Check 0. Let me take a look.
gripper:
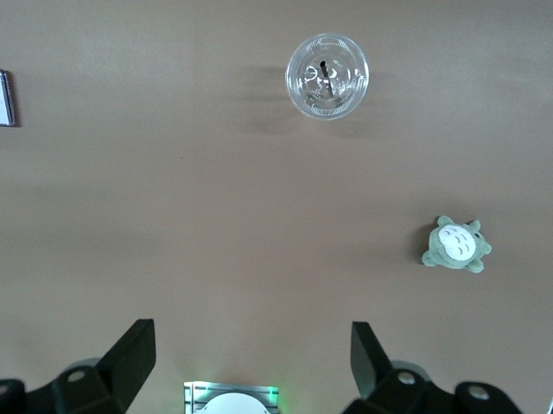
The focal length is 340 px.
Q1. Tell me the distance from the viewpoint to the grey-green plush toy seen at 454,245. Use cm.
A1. 53.6 centimeters

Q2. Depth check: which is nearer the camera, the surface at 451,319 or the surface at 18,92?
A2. the surface at 18,92

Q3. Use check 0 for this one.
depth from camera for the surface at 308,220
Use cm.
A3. 59.2 centimeters

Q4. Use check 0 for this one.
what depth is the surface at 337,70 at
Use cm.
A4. 39.2 centimeters

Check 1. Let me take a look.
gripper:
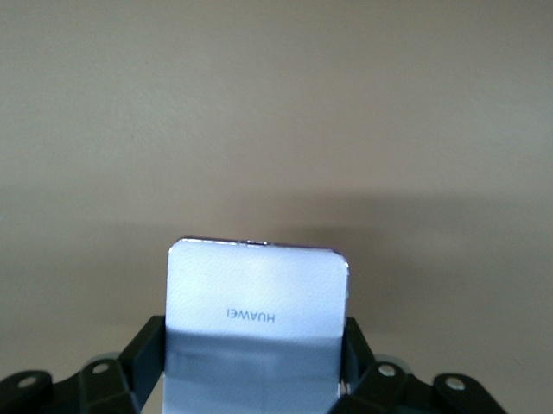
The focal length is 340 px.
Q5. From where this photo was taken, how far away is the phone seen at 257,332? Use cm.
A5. 13.3 centimeters

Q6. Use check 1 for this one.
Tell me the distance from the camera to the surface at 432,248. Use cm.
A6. 28.3 centimeters

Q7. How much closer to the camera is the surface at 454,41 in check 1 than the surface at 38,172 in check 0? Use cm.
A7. 31.2 centimeters

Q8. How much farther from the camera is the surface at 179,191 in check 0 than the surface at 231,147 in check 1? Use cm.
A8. 30.6 centimeters

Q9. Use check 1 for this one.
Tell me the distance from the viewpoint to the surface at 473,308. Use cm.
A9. 29.0 centimeters

